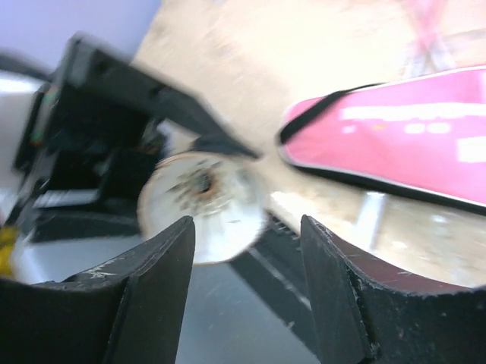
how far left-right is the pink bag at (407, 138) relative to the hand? 7.3 inches right, roughly.
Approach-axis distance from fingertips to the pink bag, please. 7.2 inches ahead.
